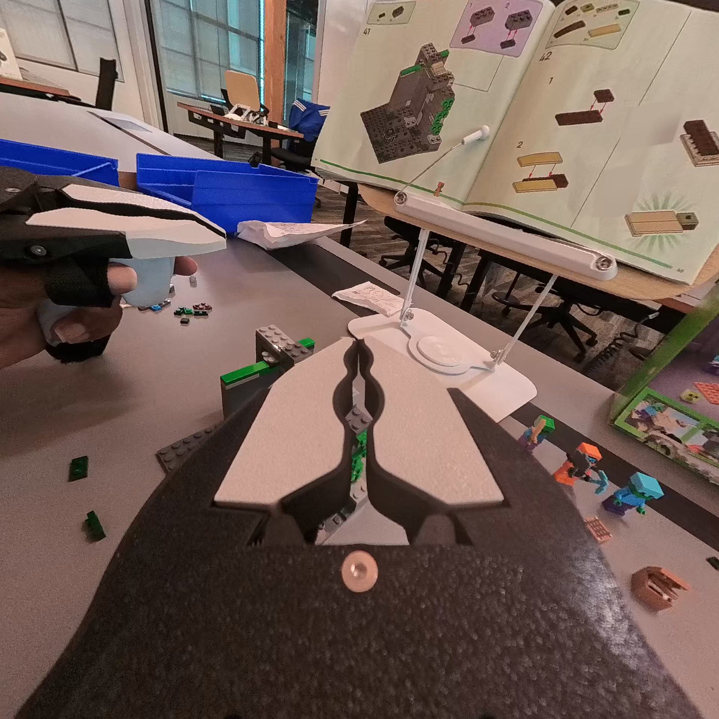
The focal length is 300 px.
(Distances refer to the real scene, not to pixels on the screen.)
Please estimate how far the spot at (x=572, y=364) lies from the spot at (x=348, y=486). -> 231.5 cm
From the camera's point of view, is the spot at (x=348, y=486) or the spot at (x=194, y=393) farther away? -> The spot at (x=194, y=393)
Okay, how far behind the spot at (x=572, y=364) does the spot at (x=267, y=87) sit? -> 172.6 cm
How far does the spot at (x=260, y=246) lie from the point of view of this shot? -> 59.4 cm
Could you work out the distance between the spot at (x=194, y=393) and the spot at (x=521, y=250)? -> 32.6 cm
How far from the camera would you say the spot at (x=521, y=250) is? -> 27.6 cm
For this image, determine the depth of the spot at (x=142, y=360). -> 29.5 cm
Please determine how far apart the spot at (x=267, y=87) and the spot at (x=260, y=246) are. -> 445.4 cm
